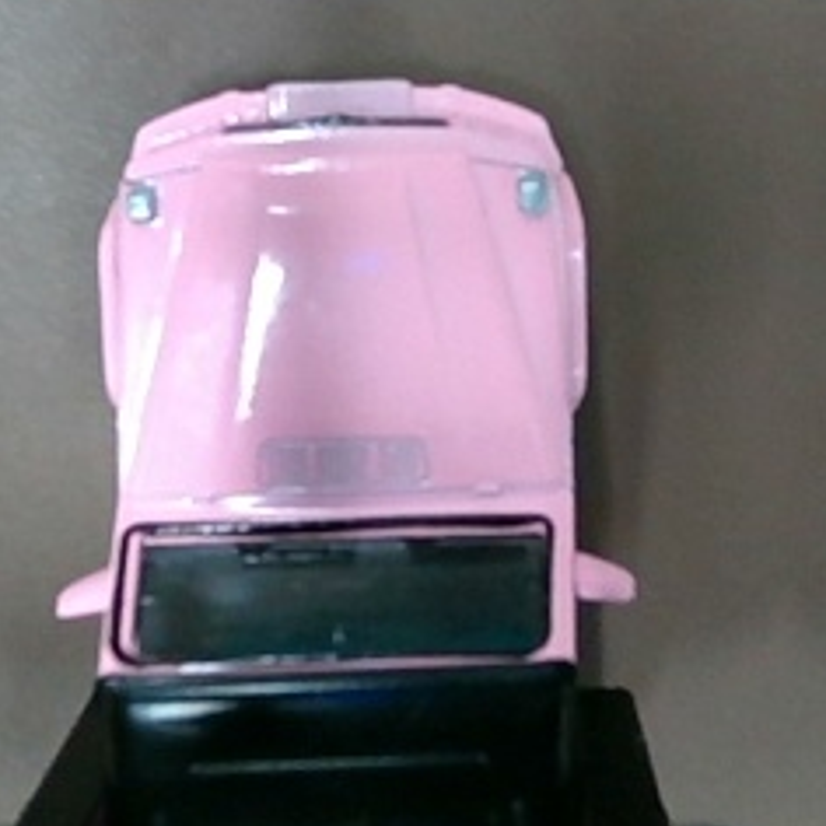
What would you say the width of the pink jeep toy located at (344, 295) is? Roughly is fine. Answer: It measures about 5 cm.
